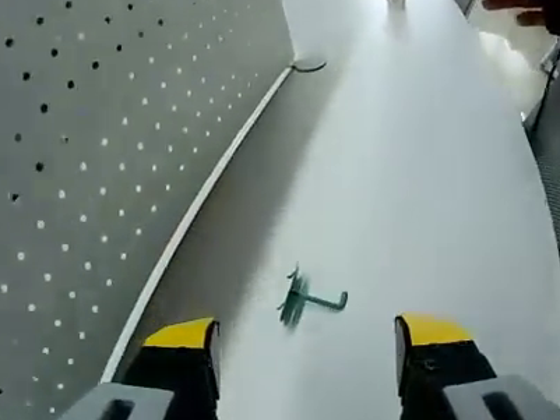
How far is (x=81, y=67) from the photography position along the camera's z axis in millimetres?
150

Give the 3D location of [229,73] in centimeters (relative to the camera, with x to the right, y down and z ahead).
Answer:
(-6.1, -15.7, 31.4)

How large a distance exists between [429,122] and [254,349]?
30.1 centimetres

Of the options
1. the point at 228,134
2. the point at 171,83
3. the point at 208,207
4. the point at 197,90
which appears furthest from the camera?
the point at 228,134

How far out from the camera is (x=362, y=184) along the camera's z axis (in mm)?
271

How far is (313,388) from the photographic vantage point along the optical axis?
17.3 centimetres

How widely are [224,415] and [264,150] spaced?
0.899ft

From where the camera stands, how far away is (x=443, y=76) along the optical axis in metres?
0.361

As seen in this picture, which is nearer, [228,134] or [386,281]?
[386,281]

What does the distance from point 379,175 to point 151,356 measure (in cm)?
25.0

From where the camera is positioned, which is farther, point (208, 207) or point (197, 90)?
point (208, 207)

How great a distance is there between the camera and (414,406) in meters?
0.066

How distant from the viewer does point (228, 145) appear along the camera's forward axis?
0.339 m

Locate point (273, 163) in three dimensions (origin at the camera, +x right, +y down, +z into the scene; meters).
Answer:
(-0.008, -0.050, 0.320)

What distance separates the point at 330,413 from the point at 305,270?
11.4 centimetres

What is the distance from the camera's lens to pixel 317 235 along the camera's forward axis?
25.0 cm

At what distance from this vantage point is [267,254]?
0.249 meters
